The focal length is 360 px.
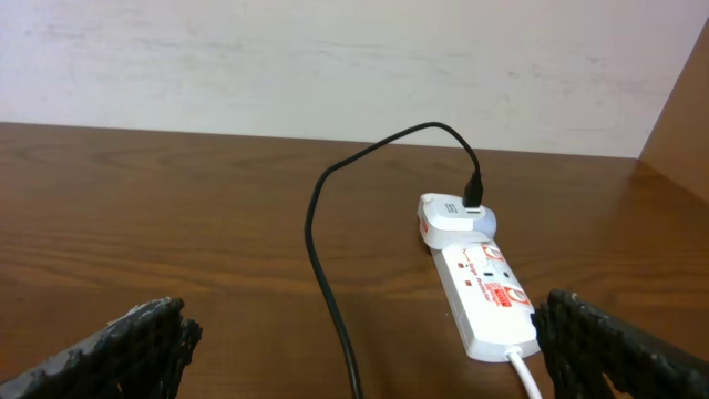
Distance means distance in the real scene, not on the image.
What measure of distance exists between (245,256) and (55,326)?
15.3cm

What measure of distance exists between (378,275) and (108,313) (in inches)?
9.05

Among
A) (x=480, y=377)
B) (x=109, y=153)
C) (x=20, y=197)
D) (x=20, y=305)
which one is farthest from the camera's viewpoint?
(x=109, y=153)

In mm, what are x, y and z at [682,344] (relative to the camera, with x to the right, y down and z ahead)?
(278, 123, 299)

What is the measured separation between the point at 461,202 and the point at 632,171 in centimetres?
42.3

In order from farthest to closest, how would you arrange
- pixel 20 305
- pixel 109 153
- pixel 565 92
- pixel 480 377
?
pixel 565 92 > pixel 109 153 > pixel 20 305 > pixel 480 377

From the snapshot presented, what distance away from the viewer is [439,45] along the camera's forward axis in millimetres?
542

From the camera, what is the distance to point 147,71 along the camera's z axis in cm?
55.0

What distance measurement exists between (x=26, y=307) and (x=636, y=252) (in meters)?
0.60

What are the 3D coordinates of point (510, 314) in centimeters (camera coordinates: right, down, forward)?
(12.6, 9.2, 28.3)

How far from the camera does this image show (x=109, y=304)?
294 mm

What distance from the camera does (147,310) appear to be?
0.08 meters

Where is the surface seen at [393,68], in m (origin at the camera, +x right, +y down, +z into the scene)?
(0.066, -0.201, 0.557)

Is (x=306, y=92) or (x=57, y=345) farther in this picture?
(x=306, y=92)

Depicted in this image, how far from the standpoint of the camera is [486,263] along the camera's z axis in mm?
331

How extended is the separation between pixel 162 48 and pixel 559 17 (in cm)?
59.2

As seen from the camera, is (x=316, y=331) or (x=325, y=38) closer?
(x=316, y=331)

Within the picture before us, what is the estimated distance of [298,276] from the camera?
0.34 metres

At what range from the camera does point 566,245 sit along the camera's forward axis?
0.40 m

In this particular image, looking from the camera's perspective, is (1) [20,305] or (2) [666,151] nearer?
(1) [20,305]

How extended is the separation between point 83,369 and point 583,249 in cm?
45.7

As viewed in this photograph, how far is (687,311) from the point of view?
1.083ft

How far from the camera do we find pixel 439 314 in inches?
12.14
